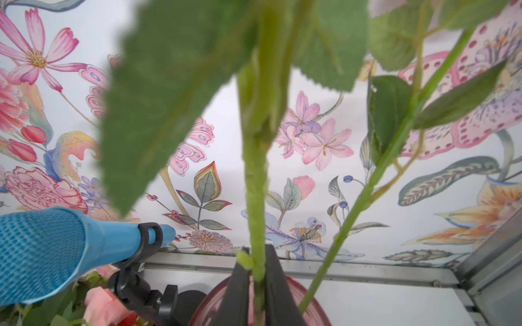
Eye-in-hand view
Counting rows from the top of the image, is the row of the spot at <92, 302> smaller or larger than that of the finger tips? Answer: larger
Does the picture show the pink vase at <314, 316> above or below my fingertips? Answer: below
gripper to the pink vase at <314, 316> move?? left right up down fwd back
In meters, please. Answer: right 0.038 m, down 0.050 m, back 0.000 m
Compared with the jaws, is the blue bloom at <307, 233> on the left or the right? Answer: right
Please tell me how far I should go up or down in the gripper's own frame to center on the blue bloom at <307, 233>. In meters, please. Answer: down 0.167 m
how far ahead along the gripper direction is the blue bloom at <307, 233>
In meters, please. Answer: 0.166 m
